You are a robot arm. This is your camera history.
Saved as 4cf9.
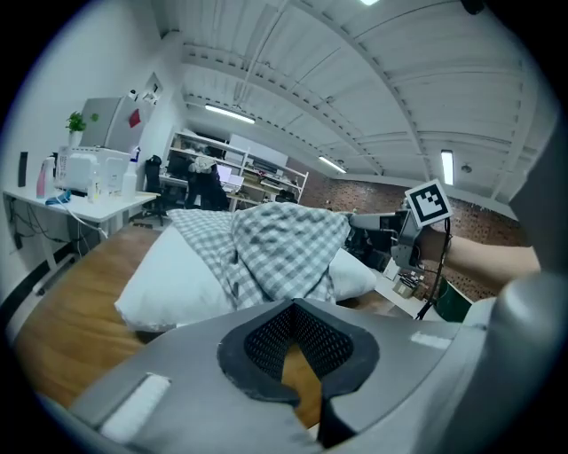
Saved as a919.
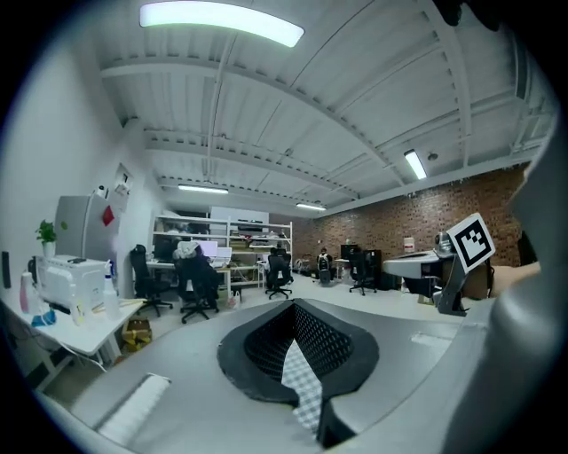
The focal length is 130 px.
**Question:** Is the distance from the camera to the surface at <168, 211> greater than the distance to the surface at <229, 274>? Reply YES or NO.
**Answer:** YES

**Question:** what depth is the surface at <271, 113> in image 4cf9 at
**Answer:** 2.56 m

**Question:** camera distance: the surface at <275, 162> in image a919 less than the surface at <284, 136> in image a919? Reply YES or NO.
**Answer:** NO

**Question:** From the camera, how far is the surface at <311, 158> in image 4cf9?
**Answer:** 4.28 m

